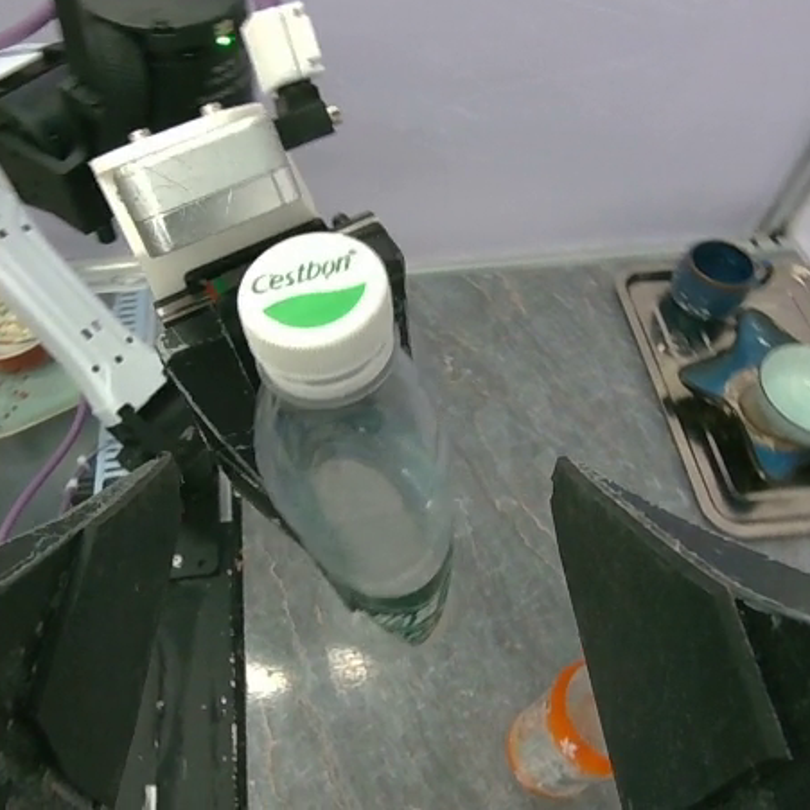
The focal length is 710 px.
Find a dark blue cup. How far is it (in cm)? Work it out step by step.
Location: (715, 275)
Opposite edges: (683, 309), (743, 250)
Size in pixels = sqrt((743 - 683)^2 + (309 - 250)^2) = 84 px
True size ≈ 9.2 cm
Depth = focal length * true size / size in pixels = 710 * 9.2 / 84 = 77.8 cm
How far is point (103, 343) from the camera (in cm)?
53.2
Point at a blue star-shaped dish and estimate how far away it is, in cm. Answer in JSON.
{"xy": [715, 378], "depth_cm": 72.5}
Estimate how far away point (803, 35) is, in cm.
72.2
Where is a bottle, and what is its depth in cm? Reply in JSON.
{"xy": [349, 437], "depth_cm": 17.1}
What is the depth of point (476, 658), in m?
0.58
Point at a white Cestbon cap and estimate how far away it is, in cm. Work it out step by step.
Location: (316, 311)
Opposite edges: (296, 236), (341, 395)
Size in pixels = sqrt((341 - 296)^2 + (395 - 236)^2) = 165 px
True size ≈ 3.7 cm
Depth = focal length * true size / size in pixels = 710 * 3.7 / 165 = 15.9 cm
